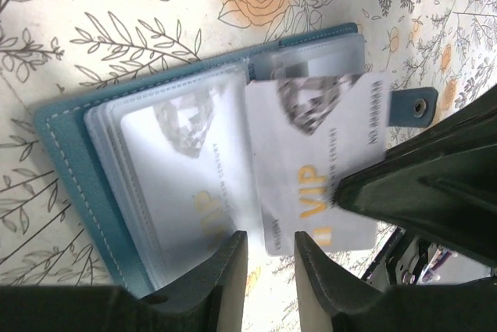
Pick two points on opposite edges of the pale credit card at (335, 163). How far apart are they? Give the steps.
Actual span ≈ 5.3 cm
Endpoints: (255, 169), (381, 160)
Span in the image = √((381 - 255)² + (169 - 160)²) = 126 px
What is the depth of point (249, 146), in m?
0.14
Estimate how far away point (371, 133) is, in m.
0.13
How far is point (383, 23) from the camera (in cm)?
20.3
